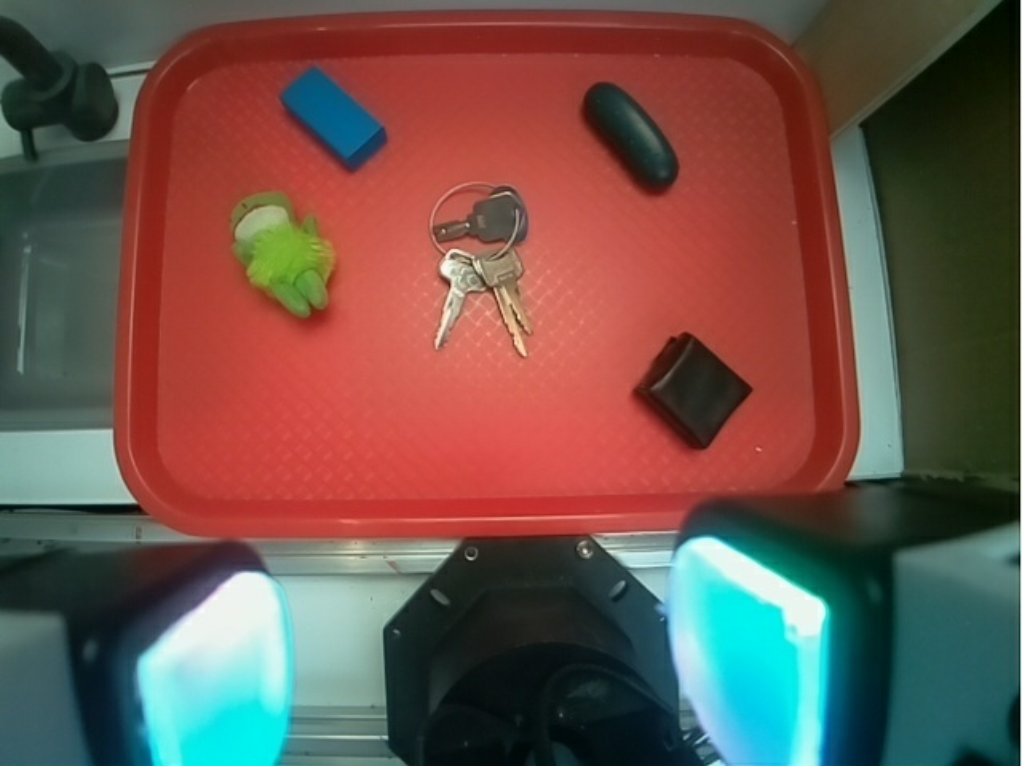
How long is the pickle in m? Round it. 0.07 m
Tell me the width of the pickle in the real world. Report lengths in m. Round it. 0.03 m
Work out how far the pickle is from the camera's viewpoint. Report lengths in m. Round it. 0.30 m
